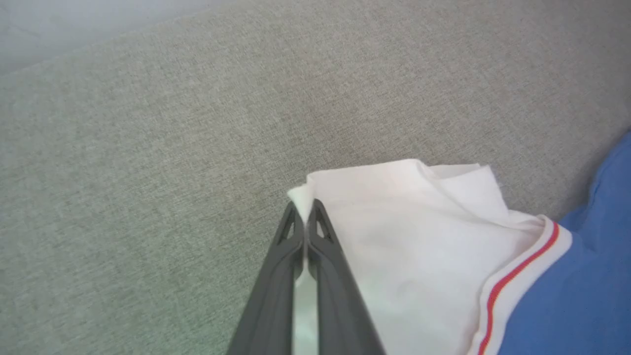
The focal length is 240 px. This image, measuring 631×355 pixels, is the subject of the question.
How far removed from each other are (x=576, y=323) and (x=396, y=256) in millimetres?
106

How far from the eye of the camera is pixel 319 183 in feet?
0.434

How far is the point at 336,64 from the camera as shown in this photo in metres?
0.163

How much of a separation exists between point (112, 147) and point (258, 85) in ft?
0.288

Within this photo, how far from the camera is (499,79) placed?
177 millimetres

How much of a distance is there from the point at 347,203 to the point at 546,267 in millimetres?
114

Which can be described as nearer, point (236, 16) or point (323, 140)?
point (323, 140)

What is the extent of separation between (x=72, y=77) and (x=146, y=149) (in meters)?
0.074

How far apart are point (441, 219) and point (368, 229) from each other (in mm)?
41

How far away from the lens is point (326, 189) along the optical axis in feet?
0.432

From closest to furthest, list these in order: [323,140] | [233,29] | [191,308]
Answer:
1. [191,308]
2. [323,140]
3. [233,29]

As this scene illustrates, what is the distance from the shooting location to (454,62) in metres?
0.176

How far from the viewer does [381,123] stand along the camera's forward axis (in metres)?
0.151

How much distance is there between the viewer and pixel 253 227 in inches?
4.86

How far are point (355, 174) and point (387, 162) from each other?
0.021 m

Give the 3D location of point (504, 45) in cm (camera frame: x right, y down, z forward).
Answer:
(15.5, -10.2, 19.0)

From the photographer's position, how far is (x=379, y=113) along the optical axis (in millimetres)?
153

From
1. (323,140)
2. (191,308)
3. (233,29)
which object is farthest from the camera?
(233,29)

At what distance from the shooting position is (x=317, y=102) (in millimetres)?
151

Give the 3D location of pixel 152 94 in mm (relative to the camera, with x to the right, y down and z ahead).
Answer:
(-95, -45, 143)

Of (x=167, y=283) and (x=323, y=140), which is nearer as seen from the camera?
(x=167, y=283)

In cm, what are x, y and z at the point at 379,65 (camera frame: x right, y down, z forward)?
(4.6, -7.2, 16.6)
